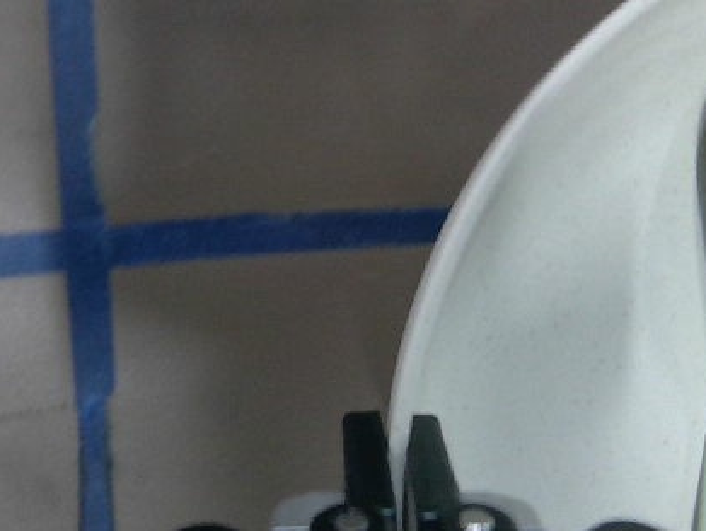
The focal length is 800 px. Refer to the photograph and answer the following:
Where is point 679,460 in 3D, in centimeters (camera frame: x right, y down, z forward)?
(8.3, 5.0, 20.4)

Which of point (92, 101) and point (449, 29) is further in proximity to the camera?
point (449, 29)

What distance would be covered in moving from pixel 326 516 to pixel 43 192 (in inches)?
4.54

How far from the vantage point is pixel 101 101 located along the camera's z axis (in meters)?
0.188

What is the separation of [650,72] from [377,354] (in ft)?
0.328

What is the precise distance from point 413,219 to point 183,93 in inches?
2.71

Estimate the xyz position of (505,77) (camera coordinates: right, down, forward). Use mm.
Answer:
(41, -51, 217)

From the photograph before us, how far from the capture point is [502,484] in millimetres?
181

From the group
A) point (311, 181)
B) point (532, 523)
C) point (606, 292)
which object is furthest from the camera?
point (311, 181)

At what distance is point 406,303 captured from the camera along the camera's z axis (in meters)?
0.221

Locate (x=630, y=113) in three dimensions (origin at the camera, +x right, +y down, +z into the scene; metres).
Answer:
(0.060, -0.033, 0.175)

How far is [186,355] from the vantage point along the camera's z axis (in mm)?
206

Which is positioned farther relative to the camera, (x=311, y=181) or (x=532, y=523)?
(x=311, y=181)

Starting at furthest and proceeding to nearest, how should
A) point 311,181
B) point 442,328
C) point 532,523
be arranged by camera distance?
point 311,181 > point 442,328 > point 532,523

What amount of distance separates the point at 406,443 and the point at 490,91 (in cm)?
10.9

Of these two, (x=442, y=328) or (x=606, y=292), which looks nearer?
(x=442, y=328)

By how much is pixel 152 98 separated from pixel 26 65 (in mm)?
29

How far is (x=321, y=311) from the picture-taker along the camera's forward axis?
0.703 feet

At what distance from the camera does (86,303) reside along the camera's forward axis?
0.196 meters

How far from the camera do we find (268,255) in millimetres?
207

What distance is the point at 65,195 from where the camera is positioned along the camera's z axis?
0.621 ft

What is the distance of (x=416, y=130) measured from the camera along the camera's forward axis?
21.2 centimetres

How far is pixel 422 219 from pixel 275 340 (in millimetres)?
51
